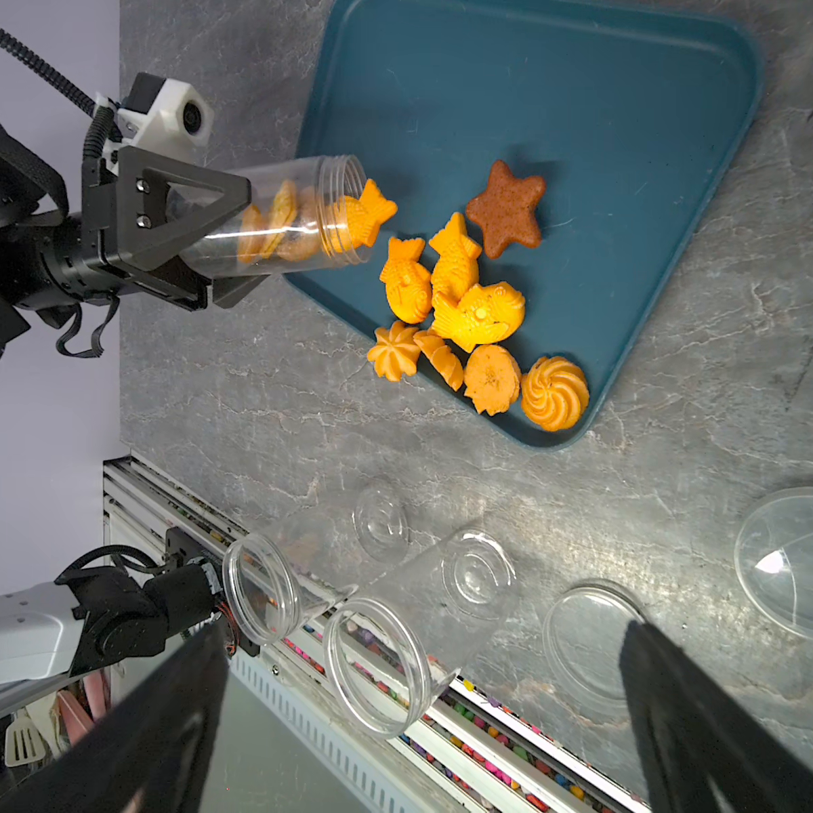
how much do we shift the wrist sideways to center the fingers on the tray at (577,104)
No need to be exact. 9 cm to the right
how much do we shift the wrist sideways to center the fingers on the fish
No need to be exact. 3 cm to the left
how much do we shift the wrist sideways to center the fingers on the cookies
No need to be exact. 2 cm to the right
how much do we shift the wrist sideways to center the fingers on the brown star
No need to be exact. 5 cm to the right
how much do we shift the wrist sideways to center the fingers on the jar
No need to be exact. 6 cm to the left
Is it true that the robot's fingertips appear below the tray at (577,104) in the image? yes
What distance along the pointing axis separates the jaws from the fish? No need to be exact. 22 cm
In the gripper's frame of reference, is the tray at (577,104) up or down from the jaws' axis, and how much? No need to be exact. 11 cm up
